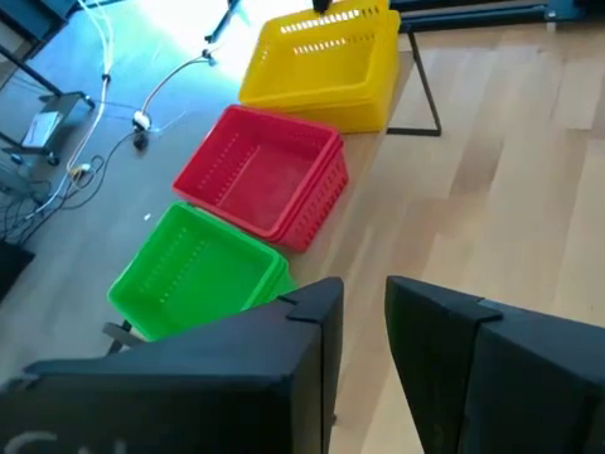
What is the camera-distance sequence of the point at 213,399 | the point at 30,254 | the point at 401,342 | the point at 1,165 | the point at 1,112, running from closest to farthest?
1. the point at 213,399
2. the point at 401,342
3. the point at 30,254
4. the point at 1,165
5. the point at 1,112

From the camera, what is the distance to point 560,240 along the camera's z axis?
43.5 cm

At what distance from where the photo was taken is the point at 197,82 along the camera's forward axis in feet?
8.875

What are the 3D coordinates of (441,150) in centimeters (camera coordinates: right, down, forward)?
(19.8, -10.8, 57.0)

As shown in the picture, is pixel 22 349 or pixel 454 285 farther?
pixel 22 349

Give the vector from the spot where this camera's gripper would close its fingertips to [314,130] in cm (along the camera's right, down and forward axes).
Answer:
(-0.4, -11.0, 27.3)

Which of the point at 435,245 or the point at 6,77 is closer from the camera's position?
the point at 435,245

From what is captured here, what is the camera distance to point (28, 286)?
7.194 feet

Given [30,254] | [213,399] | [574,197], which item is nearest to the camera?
[213,399]

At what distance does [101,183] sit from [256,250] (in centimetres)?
237.3

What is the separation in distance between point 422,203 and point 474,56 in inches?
10.96

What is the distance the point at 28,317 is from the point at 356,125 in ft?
7.291

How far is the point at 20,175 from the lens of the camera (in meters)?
2.838

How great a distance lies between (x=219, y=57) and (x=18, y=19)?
183.3 centimetres

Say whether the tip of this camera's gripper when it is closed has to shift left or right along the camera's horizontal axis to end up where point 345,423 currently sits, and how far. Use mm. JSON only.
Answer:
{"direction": "right", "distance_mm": 33}

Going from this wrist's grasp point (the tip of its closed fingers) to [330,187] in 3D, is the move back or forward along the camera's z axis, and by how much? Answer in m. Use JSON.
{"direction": "forward", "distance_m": 0.279}

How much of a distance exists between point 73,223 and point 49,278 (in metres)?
0.330

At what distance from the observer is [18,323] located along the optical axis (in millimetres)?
2073

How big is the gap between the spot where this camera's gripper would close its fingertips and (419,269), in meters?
0.410

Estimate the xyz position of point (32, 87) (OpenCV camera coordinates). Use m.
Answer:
(-2.137, -1.103, 3.328)

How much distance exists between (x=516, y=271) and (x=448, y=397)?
438 mm

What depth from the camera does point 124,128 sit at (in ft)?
8.667

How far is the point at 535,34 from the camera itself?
59.7cm

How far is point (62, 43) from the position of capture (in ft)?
12.185

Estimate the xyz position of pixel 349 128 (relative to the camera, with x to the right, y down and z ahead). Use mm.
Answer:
(52, -107, 441)

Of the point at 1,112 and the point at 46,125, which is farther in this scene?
the point at 1,112

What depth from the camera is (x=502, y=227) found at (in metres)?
0.473
